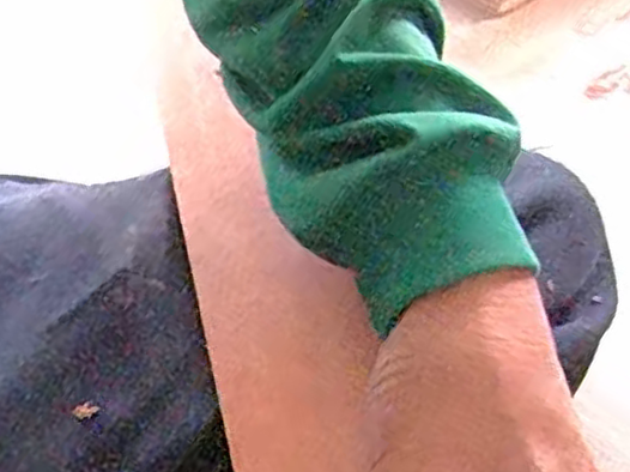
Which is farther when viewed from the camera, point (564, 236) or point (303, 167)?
point (564, 236)

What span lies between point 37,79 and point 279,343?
2.319ft

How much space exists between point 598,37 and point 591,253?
1.349 ft

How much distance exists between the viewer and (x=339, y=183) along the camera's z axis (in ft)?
0.97

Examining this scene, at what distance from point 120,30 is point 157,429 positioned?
2.274 feet

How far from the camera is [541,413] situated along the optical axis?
10.12 inches

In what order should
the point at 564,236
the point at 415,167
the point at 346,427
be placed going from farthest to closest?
the point at 564,236, the point at 346,427, the point at 415,167

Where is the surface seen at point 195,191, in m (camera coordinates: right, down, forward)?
(-0.057, -0.022, 0.402)

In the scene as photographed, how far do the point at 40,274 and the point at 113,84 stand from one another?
599 mm

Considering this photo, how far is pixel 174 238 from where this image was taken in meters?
0.39

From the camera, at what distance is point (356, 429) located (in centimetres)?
30.2

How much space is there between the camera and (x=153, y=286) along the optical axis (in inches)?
14.87

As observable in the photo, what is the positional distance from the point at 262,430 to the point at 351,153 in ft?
0.37

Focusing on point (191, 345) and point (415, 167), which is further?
point (191, 345)

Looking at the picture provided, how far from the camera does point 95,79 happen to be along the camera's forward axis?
951 millimetres

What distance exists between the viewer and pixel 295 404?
32.1 cm

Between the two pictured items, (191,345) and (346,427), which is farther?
(191,345)

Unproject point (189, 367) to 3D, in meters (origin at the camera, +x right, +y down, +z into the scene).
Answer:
(-0.052, 0.054, 0.351)

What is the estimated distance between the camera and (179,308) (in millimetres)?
369

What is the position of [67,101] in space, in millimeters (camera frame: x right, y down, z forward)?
(-278, -152, 951)

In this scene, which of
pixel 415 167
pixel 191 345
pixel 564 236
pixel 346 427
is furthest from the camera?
pixel 564 236

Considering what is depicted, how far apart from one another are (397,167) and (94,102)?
748mm

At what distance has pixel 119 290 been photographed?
38.0cm
